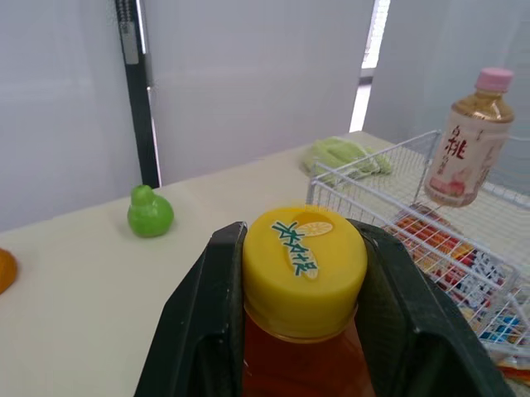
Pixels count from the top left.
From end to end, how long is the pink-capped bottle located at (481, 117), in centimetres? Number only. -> 15.7
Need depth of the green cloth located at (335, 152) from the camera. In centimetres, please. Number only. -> 74.1
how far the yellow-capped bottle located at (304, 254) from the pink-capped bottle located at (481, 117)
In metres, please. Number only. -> 0.345
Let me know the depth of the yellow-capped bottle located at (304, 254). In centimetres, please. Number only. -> 7.8
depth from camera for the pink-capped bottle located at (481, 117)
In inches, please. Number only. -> 13.1
